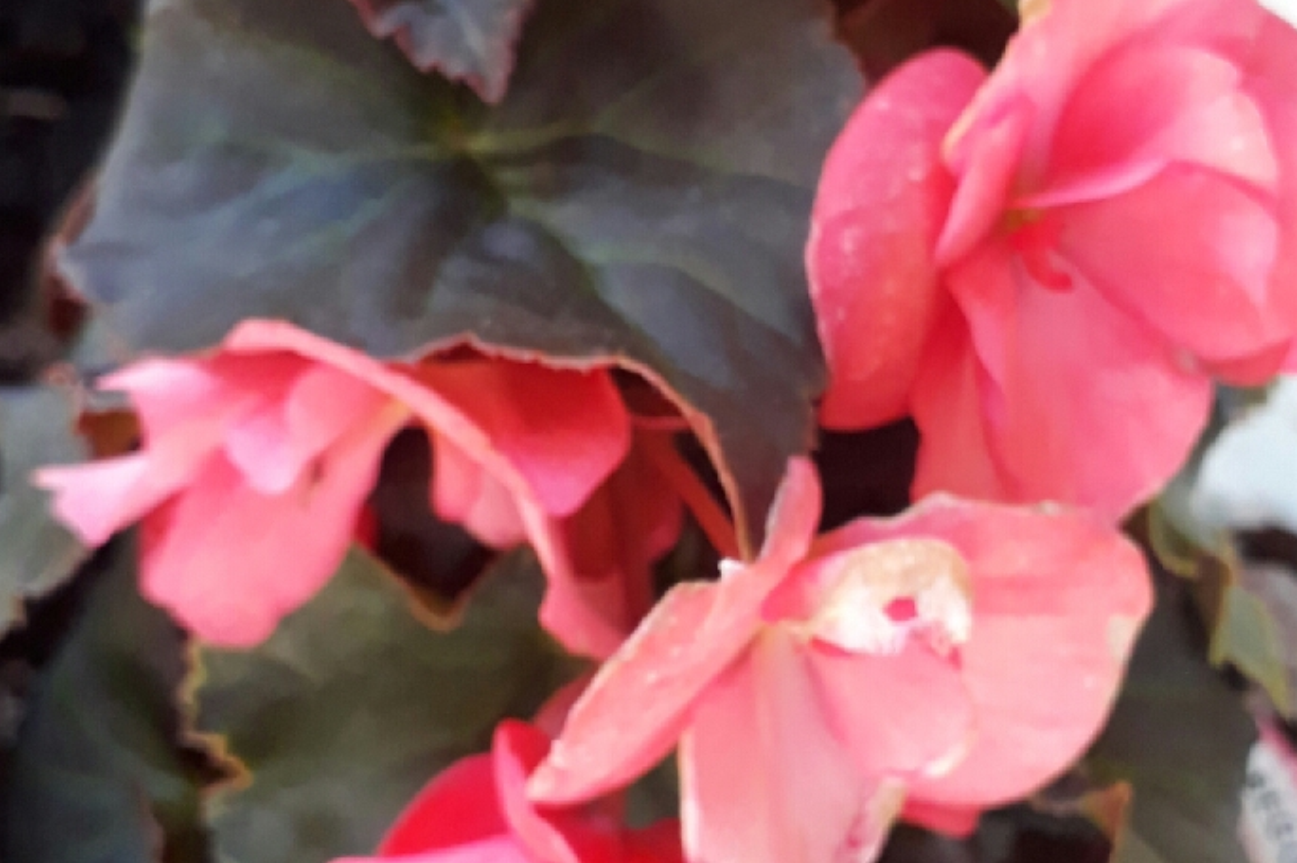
distance from camera to the flower petal at [885, 237], in mm?
=> The range from the camera to the flower petal at [885, 237] is 298 mm.
depth of the surface at [726, 708]
In mm, please.
=> Seen from the camera, the surface at [726, 708] lies at a depth of 294 mm.
How far apart, point to point, are the flower petal at [885, 237] and the pink begonia flower at [1083, 226], in mm?
=> A straight line from the flower petal at [885, 237] to the pink begonia flower at [1083, 226] would be 27 mm long.
